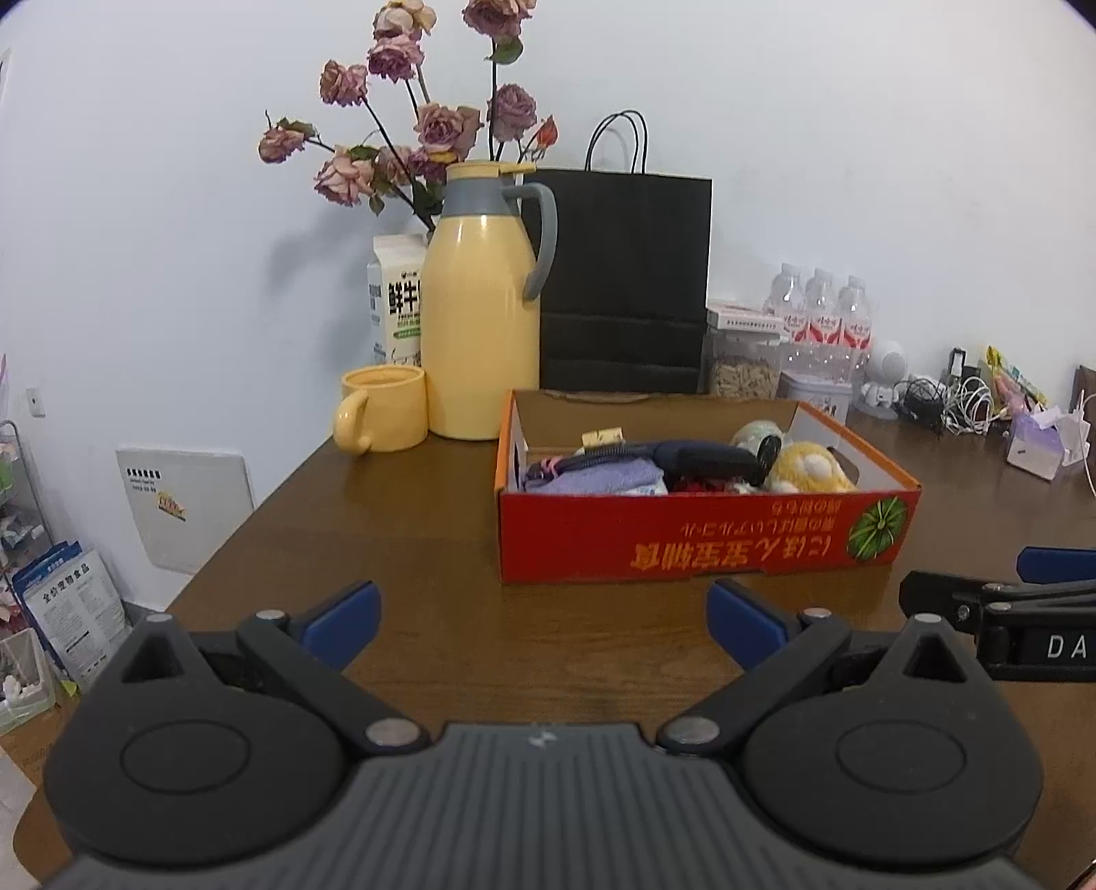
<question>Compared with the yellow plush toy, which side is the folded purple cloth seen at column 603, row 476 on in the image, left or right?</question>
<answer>left</answer>
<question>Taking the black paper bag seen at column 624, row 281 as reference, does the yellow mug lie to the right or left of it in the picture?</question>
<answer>left</answer>
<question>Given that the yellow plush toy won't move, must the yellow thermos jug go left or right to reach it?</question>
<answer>right</answer>
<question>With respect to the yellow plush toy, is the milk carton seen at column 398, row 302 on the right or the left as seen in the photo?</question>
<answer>left</answer>
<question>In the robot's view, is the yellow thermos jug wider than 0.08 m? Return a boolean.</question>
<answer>true</answer>
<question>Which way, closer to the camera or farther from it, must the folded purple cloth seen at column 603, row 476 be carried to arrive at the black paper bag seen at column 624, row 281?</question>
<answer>farther</answer>
